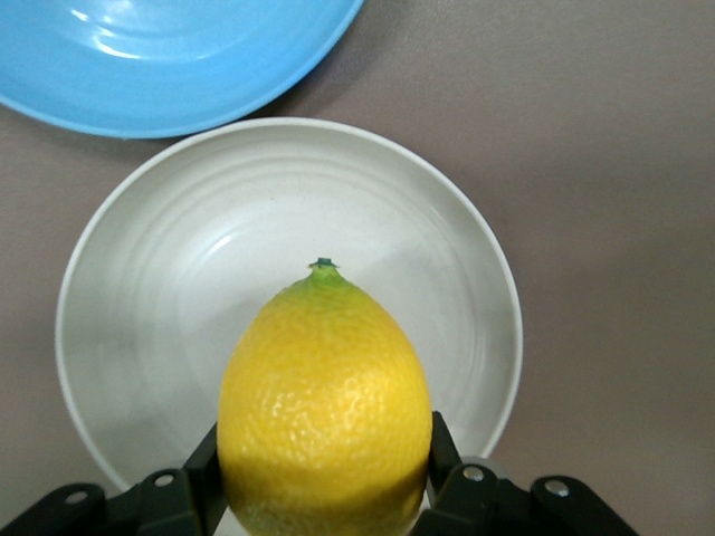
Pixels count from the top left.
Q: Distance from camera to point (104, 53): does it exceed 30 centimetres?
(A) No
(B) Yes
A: (A) No
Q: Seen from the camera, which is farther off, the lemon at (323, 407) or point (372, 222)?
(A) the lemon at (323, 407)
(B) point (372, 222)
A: (B) point (372, 222)
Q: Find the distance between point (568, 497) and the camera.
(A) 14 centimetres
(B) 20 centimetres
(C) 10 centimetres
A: (C) 10 centimetres
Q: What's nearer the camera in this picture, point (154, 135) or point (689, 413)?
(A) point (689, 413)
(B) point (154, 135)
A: (B) point (154, 135)
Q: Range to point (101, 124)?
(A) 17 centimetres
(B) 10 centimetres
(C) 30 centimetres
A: (A) 17 centimetres
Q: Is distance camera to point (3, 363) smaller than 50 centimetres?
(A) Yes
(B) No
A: (A) Yes
